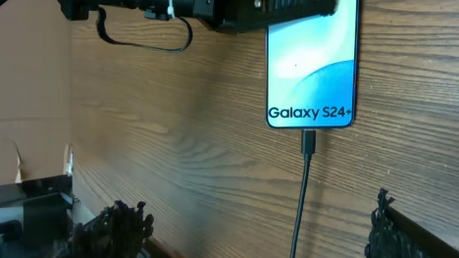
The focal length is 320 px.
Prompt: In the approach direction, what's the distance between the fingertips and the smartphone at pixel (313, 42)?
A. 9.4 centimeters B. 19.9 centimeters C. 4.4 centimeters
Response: B

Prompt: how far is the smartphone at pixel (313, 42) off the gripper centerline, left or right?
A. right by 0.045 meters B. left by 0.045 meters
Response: A

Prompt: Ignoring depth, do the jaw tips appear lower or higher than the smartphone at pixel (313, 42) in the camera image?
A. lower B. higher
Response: A

